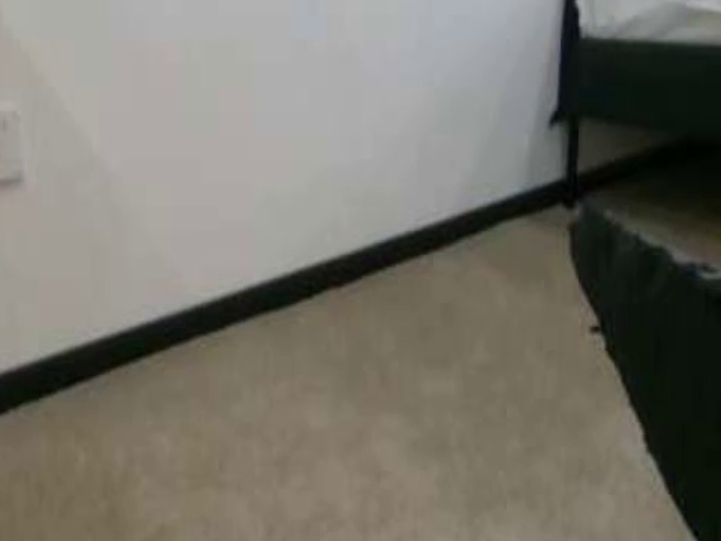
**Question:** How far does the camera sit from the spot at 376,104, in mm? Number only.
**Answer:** 1579

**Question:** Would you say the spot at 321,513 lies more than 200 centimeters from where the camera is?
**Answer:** nope

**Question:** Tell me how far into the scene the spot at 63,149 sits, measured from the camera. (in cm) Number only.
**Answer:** 114.1

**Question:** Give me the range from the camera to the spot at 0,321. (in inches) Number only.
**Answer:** 44.1

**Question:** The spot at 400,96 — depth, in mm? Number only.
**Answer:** 1619

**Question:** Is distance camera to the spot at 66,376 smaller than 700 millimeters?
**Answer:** nope

